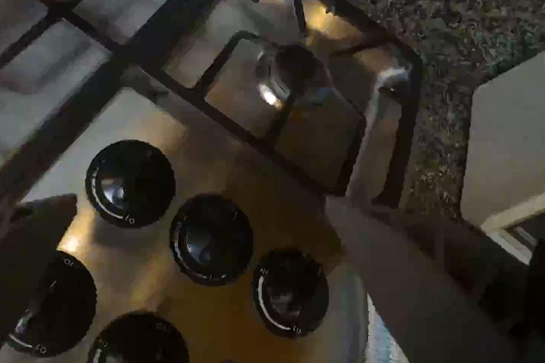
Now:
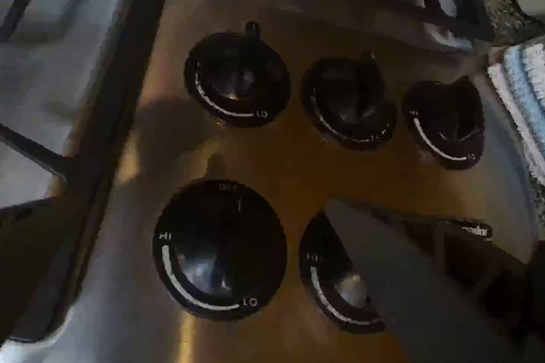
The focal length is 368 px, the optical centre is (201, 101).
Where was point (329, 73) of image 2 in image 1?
[206, 209]
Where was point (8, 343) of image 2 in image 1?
out of view
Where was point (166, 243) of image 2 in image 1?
hidden
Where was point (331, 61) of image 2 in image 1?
[216, 199]
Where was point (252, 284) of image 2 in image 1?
[48, 337]
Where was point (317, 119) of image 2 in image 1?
[173, 242]
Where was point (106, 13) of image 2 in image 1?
[71, 84]
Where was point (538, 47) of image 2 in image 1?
hidden
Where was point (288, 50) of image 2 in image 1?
[187, 175]
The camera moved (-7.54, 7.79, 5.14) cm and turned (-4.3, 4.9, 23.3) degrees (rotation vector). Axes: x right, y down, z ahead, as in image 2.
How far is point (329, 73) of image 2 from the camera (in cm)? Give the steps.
In image 1: (206, 209)
Lens distortion: small
Without the rotation = (206, 209) rotated by (4.3, -4.9, -23.3) degrees = (212, 176)
Shift in x = 212 − 329 = -117 px
Pixels from centre = 212 − 201 = 11 px
Depth = (focal length × move right − pixels from centre × move ahead) / shift = (368 × (-7.54) − 11 × 5.14) / (-117) = (-2774.72 − 56.54) / (-117) = -2831.26 / (-117) = 24.2 cm
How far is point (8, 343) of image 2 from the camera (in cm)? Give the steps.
In image 1: out of view, so can't triangulate
Estimated depth ≈ 14.6 cm
